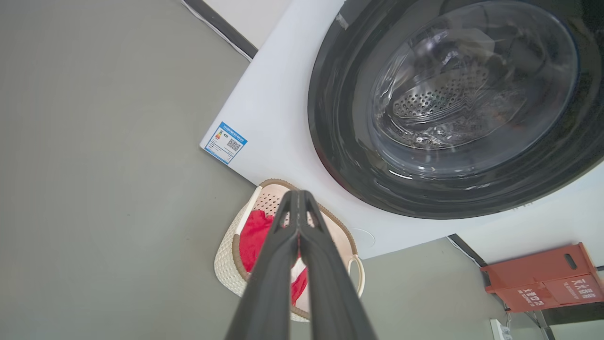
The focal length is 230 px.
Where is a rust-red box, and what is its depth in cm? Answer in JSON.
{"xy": [542, 278], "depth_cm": 103.0}
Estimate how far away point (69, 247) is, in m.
0.339
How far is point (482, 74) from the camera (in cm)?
36.3
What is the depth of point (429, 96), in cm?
40.8
